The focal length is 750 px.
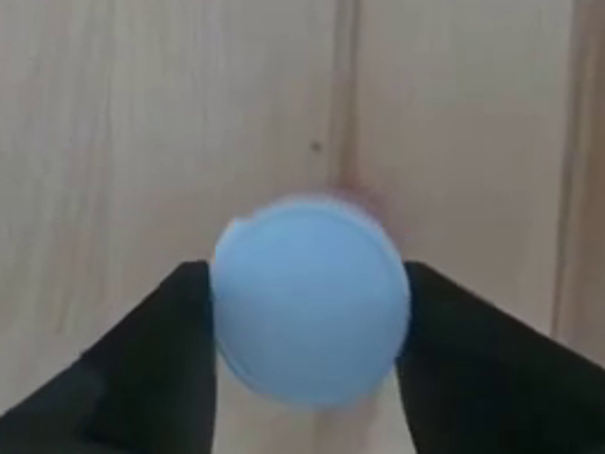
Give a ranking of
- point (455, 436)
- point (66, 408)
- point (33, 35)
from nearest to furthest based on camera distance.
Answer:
1. point (66, 408)
2. point (455, 436)
3. point (33, 35)

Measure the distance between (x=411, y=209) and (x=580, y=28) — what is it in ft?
0.164

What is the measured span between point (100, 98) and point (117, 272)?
0.037m

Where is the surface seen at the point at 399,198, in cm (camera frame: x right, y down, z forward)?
(2.0, -0.6, 15.9)

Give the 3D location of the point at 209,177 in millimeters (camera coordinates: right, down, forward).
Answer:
(-20, -11, 157)

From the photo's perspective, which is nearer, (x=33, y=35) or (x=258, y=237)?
(x=258, y=237)

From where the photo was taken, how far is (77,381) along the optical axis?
0.070 m

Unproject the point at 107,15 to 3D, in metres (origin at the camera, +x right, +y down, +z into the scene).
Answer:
(-0.041, -0.045, 0.152)

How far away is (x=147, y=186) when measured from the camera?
158 mm

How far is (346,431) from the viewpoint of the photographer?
0.166 metres

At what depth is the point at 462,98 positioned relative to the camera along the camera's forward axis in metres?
0.156

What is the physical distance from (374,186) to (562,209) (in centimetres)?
3.9

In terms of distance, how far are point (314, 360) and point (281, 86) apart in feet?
0.230

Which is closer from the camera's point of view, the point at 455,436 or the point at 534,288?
the point at 455,436

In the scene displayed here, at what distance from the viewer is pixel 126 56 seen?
154 mm

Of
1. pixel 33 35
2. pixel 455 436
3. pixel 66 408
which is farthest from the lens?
pixel 33 35

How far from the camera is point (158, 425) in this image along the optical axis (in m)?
0.067

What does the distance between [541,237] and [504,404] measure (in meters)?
0.093

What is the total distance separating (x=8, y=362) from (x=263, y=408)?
0.186 ft

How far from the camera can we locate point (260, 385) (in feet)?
0.344

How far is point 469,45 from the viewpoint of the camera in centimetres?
15.4

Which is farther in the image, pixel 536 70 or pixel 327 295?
pixel 536 70

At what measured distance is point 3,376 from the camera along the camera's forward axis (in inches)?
6.42
